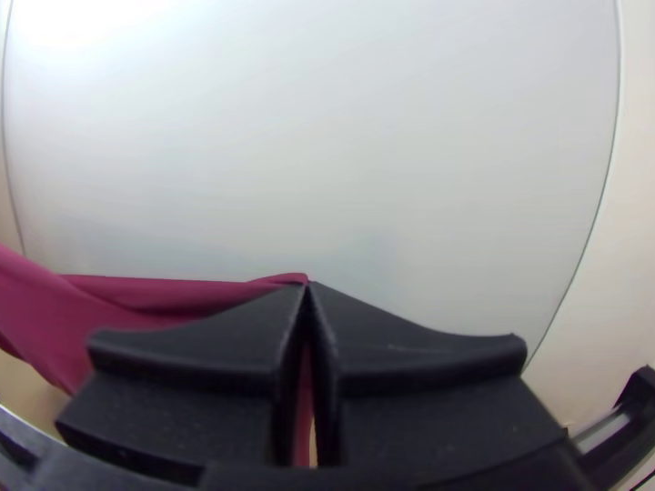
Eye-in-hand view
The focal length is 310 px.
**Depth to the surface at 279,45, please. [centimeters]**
48 cm

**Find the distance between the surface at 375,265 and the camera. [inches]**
26 in

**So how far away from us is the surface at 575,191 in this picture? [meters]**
0.53 m

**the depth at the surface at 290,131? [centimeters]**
55 cm

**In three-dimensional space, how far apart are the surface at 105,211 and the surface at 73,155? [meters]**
0.19 m

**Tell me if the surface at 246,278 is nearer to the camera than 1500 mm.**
Yes

